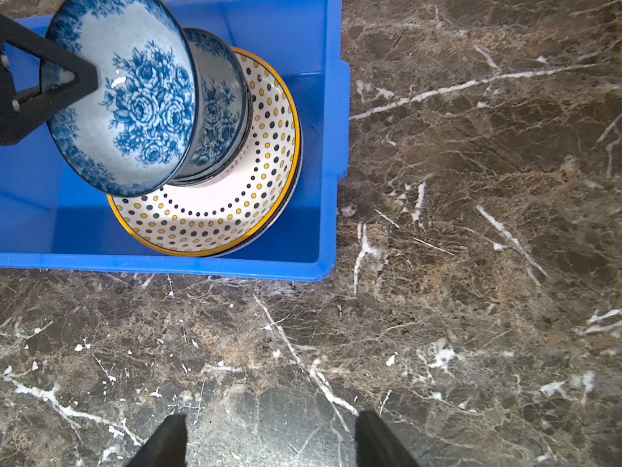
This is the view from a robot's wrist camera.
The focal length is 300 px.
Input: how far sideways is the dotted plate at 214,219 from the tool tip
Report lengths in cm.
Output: left by 5.6 centimeters
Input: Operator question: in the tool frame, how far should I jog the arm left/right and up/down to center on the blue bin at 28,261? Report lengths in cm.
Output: left by 21.5 centimeters, down by 3.6 centimeters
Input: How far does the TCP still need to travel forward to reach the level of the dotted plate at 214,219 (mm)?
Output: about 231 millimeters
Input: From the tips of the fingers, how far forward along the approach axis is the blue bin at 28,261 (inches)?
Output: about 7.1 inches
